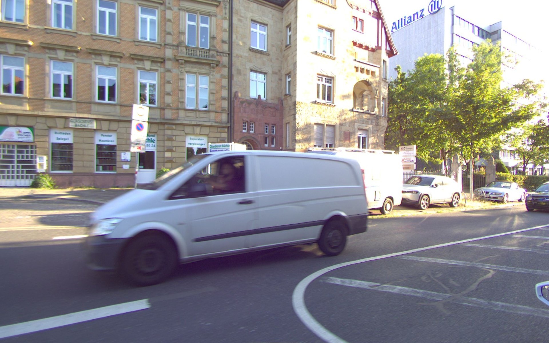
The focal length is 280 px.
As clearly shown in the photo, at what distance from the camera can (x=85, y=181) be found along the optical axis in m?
16.7

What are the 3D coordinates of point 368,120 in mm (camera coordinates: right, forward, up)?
(7768, 23744, 4275)

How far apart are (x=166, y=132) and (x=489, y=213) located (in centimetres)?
1752

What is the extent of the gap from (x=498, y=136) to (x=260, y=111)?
28.9 m

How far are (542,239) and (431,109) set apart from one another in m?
11.9

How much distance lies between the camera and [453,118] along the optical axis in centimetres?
1656

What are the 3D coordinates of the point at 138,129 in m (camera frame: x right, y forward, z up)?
(-5.92, 12.05, 1.82)

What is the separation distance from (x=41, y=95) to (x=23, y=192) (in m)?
6.48

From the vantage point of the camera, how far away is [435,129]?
94.7 ft

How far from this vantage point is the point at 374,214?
586cm

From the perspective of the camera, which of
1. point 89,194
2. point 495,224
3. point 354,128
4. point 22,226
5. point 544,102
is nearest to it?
point 22,226

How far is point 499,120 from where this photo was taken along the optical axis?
1516 centimetres

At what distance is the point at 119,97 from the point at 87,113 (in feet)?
6.57

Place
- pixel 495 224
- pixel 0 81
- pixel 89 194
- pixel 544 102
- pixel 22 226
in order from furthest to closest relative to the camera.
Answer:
1. pixel 544 102
2. pixel 0 81
3. pixel 89 194
4. pixel 495 224
5. pixel 22 226

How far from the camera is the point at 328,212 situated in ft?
17.0

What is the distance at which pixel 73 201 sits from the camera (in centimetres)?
1074

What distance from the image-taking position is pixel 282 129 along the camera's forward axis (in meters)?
21.3

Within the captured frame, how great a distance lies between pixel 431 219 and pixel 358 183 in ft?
18.9

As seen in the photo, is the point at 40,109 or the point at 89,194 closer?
the point at 89,194

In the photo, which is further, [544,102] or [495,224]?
[544,102]

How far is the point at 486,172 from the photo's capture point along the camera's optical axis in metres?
26.7

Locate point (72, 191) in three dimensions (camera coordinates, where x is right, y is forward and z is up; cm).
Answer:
(-951, 1313, -80)
